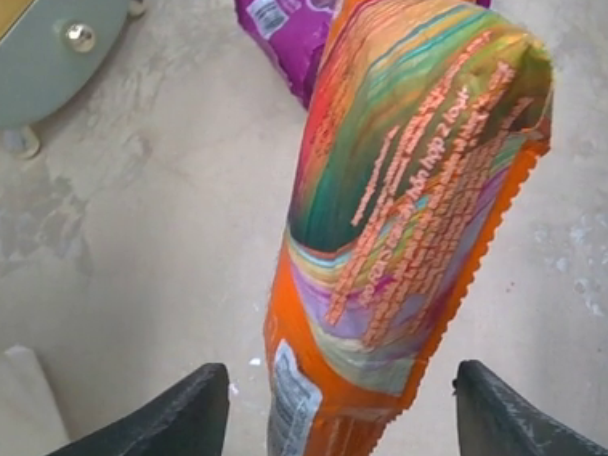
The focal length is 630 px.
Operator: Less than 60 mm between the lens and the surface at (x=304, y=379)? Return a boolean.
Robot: false
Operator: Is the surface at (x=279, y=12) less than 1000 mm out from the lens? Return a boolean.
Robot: true
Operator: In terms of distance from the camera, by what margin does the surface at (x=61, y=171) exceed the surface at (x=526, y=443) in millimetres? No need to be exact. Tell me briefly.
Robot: About 421 mm.
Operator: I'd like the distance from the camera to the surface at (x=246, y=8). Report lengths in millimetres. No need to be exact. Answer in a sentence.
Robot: It's 482 mm away.
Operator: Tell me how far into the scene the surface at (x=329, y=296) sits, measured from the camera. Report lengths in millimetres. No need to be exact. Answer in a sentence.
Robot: That's 114 mm.
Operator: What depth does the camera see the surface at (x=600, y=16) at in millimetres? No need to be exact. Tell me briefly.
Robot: Estimated at 479 mm.
